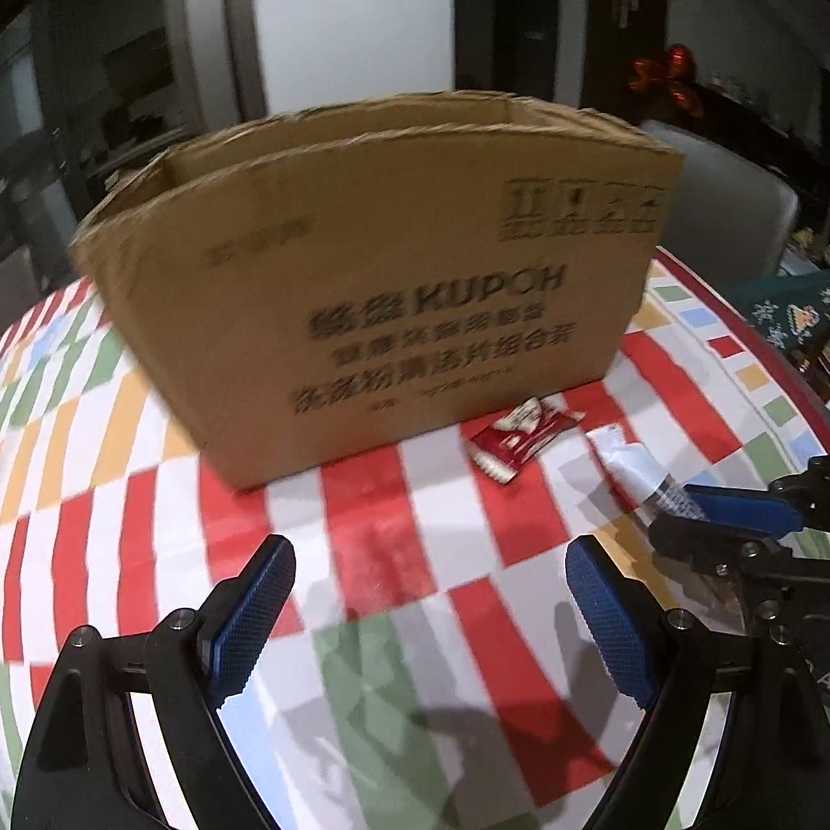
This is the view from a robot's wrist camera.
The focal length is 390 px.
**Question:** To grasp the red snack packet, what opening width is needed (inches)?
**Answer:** 1.0 inches

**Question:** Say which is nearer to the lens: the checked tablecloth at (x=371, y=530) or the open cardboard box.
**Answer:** the open cardboard box

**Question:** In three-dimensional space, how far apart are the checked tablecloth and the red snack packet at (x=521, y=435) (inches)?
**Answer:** 3.4 inches

